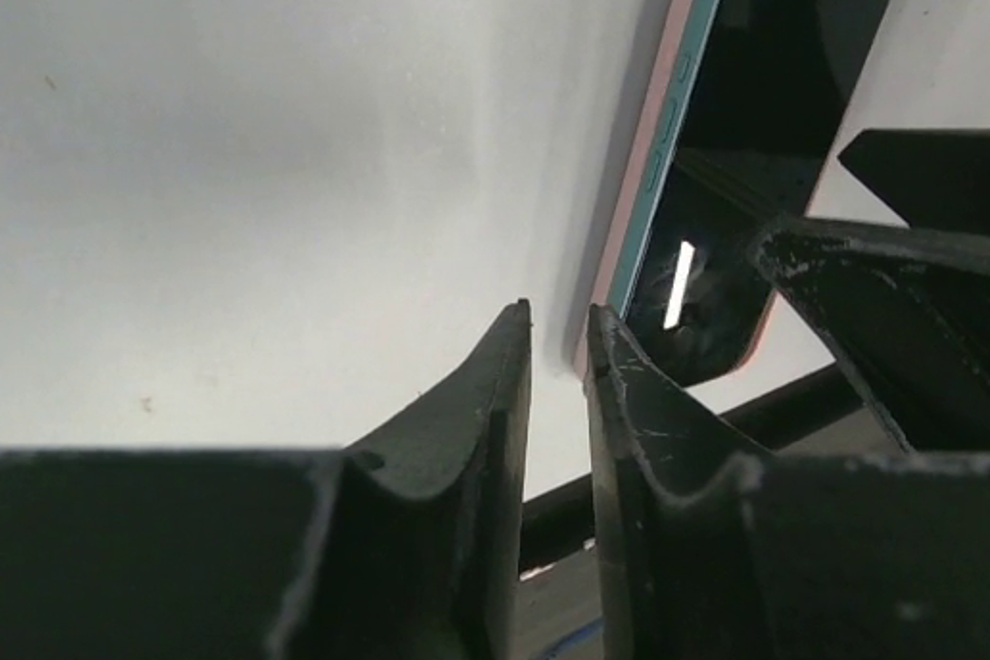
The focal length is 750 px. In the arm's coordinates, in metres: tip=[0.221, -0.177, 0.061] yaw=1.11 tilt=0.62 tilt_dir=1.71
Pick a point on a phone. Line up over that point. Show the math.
Phone: at (774, 20)
Where the gripper would land: (446, 206)
Error right in the image ≈ 0.088 m
Error up in the image ≈ 0.038 m
Image right, in the arm's axes = (cos(yaw), sin(yaw)) = (cos(1.11), sin(1.11)) = (0.445, 0.896)
Image up, in the arm's axes = (-sin(yaw), cos(yaw)) = (-0.896, 0.445)
Move = error right * image right + error up * image up = 0.088 * (0.445, 0.896) + 0.038 * (-0.896, 0.445) = (0.005, 0.096) m
Goal = tip + move = (0.221, -0.177) + (0.005, 0.096) = (0.226, -0.081) m
Length of the move = sqrt(0.005^2 + 0.096^2) = 0.096 m
Lined up already (within 0.02 m)? 0.096 >= 0.02, so no
